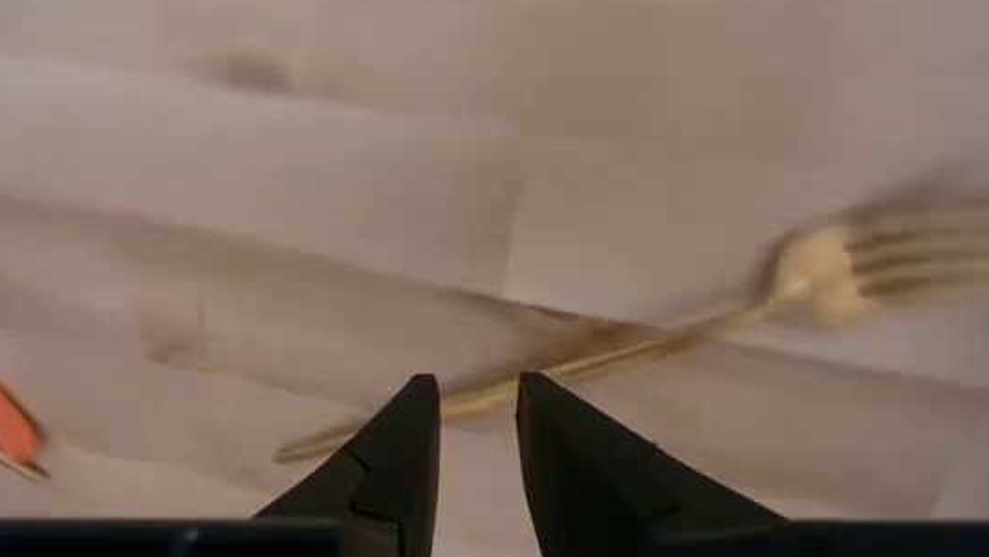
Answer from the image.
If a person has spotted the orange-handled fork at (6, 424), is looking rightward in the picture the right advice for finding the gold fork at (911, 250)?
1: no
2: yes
2
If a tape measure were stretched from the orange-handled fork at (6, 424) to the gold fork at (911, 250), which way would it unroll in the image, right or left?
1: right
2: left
1
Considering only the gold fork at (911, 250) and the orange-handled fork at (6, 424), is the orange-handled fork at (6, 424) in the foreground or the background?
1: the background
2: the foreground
1
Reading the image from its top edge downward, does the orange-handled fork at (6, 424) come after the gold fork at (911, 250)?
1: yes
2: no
1
